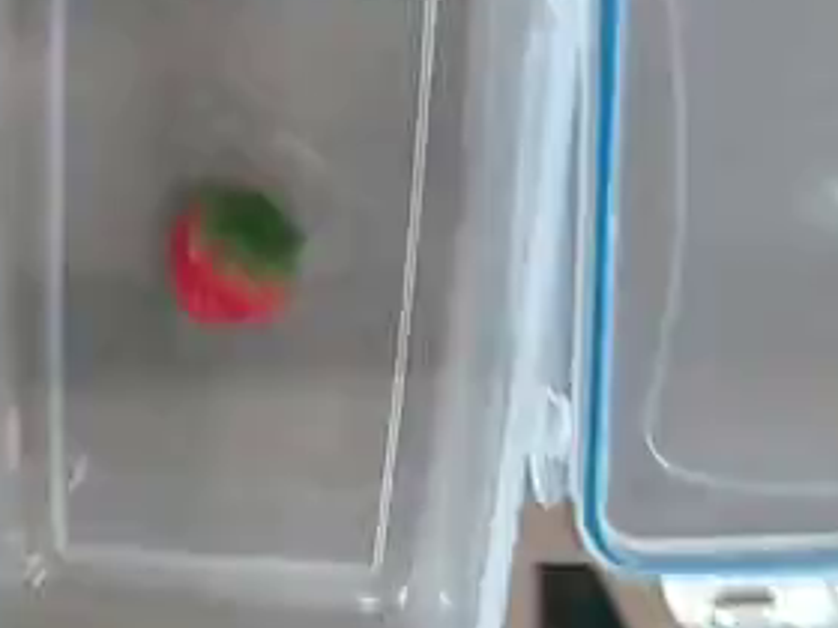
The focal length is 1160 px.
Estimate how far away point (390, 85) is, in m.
0.286
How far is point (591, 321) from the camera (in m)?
0.296
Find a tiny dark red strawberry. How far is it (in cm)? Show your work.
Position in the image: (228, 252)
Edges: (236, 186), (236, 324)
Apparent size = 324 - 186 = 138 px
True size ~ 3.5 cm
Depth = focal length * true size / apparent size = 1160 * 3.5 / 138 = 29.4 cm
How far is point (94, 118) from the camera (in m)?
0.291
